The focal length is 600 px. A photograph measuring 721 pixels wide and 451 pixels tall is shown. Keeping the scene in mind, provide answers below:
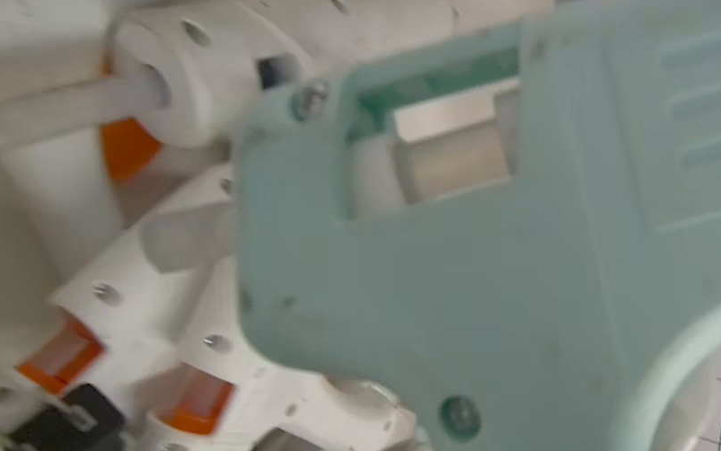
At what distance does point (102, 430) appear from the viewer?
0.190 meters

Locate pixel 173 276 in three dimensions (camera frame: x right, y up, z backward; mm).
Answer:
(-52, -15, -209)

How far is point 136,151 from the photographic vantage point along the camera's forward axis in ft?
0.744

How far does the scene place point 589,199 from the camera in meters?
0.066

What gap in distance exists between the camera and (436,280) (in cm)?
7.2

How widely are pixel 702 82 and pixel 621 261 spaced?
0.022 meters

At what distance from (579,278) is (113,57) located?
0.622 feet

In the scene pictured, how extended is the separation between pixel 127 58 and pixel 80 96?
0.020m

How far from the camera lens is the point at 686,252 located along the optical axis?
0.061 m

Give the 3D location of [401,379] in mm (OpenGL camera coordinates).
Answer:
(5, -17, -73)

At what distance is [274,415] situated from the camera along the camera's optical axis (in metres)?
0.224

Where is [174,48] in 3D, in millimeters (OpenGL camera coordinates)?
(-50, 48, -210)

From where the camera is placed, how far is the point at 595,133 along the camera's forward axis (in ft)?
0.219

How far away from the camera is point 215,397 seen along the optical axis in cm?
20.8

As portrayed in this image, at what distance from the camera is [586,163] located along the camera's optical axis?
0.067 m

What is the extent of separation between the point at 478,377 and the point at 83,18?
0.185 m

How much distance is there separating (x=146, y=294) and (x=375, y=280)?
142 millimetres
